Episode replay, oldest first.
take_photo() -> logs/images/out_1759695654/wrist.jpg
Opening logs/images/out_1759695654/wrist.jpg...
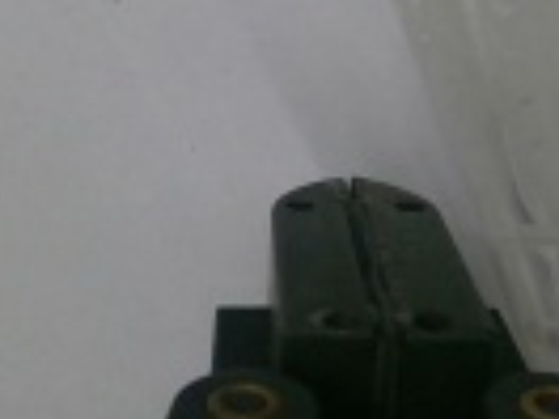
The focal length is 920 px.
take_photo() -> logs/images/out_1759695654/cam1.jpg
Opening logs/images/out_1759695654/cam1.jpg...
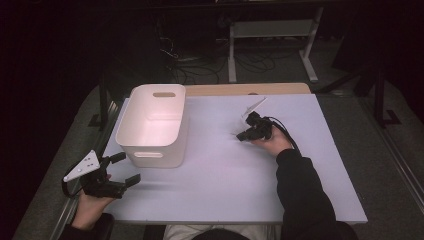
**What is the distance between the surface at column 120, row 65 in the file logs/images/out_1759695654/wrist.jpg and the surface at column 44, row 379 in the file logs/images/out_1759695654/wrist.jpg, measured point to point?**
2 inches

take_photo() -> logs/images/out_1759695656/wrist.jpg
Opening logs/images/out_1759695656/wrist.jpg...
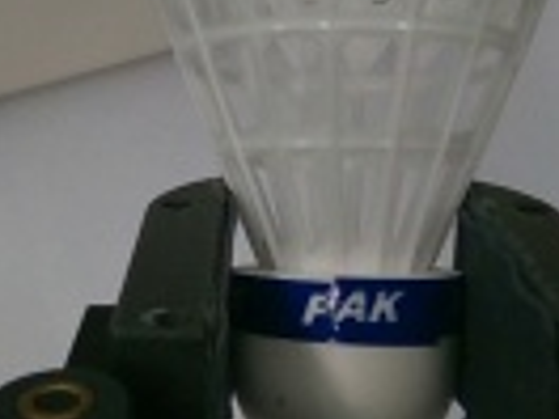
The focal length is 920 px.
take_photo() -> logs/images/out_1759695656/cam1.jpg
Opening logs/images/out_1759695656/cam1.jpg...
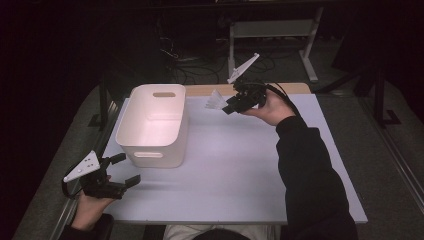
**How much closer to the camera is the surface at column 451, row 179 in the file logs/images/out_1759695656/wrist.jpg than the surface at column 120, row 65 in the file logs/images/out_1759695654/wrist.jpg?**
2 inches

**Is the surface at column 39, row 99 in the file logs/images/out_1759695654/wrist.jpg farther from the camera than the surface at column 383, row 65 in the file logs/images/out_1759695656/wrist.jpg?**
Yep

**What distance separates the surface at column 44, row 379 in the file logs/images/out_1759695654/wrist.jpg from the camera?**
5 inches

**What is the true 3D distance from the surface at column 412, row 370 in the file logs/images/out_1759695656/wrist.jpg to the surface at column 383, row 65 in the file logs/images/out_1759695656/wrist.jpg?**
1 inch

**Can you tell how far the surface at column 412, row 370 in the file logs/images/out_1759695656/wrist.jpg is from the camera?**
4 inches

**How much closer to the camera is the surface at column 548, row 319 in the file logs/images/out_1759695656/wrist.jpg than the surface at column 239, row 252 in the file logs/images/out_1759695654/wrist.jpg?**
2 inches

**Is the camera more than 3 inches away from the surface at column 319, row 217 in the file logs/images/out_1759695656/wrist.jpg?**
Yep

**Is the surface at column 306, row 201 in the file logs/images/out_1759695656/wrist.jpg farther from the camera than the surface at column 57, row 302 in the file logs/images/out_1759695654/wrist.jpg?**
Nope

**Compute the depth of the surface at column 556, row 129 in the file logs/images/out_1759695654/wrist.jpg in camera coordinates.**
4 inches

